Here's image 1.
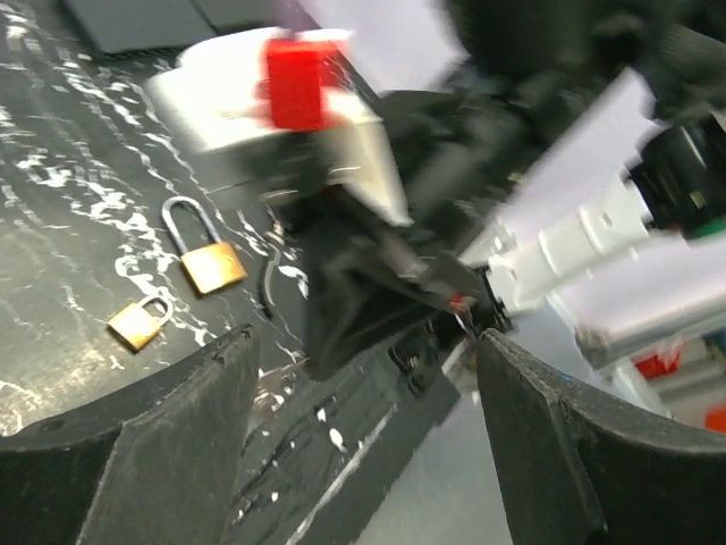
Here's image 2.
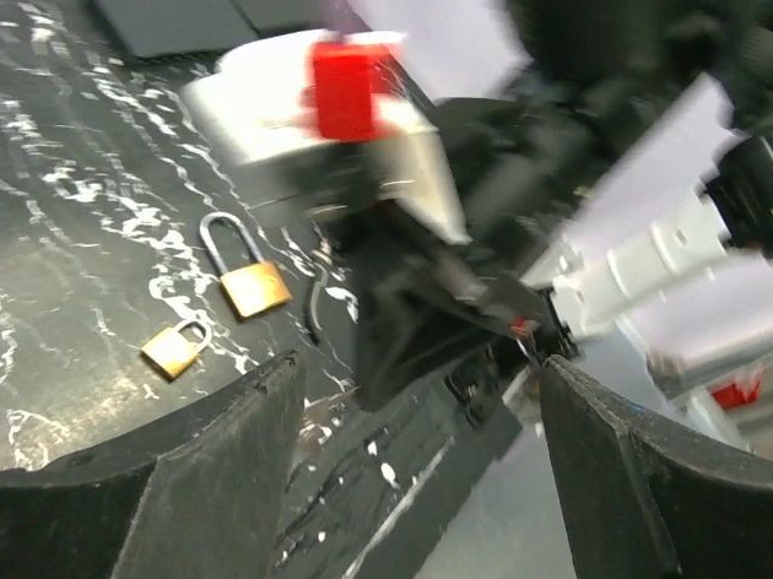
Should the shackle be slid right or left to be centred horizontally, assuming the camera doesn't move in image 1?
right
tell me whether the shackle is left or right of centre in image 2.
left
